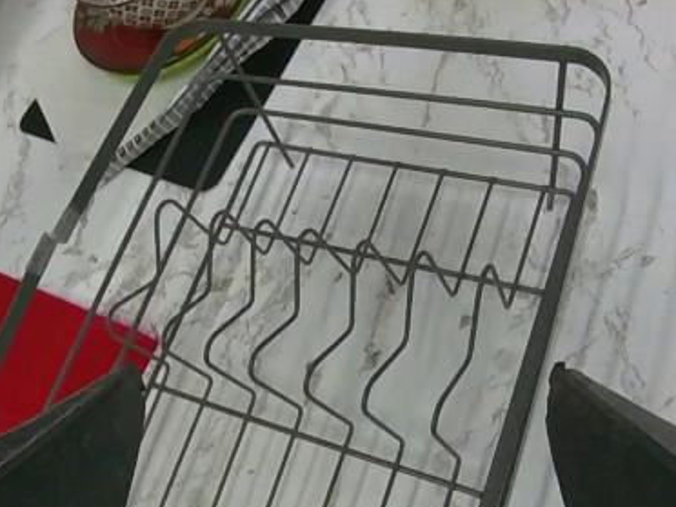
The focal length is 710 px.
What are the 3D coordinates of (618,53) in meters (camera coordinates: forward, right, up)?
(0.441, 0.174, 0.124)

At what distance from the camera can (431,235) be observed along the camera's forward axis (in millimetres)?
430

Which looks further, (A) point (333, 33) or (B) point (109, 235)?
(B) point (109, 235)

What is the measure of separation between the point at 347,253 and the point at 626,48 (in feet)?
0.70

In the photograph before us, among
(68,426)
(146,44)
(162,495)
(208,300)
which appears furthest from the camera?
(146,44)

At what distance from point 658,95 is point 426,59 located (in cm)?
15.2

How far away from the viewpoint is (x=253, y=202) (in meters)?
0.48

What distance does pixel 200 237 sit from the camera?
1.598 ft

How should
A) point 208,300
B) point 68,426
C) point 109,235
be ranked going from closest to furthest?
point 68,426 → point 208,300 → point 109,235

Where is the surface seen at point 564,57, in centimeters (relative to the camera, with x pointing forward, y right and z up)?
(32.2, 10.2, 8.8)

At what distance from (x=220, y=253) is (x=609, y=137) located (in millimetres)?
254

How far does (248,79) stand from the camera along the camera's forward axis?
0.46 metres

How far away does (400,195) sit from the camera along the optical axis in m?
0.45

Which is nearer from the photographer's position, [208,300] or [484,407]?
[484,407]

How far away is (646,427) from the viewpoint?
0.10 meters

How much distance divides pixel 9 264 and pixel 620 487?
519 millimetres

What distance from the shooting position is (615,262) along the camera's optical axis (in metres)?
0.39

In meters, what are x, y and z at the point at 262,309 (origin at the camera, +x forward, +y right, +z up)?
(0.447, -0.047, -0.036)

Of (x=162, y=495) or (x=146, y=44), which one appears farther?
(x=146, y=44)

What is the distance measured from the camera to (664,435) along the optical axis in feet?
0.34

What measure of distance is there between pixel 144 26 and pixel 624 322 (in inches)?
15.50

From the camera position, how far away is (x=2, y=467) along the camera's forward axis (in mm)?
93

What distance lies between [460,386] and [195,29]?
25.0 cm
